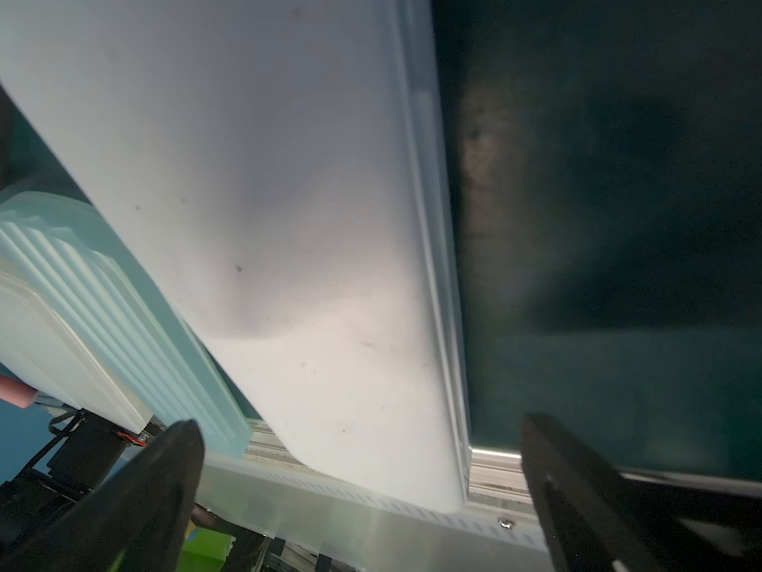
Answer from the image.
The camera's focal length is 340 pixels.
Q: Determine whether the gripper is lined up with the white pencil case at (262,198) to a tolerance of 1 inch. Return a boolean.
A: False
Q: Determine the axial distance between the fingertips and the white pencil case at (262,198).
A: 0.6 centimetres
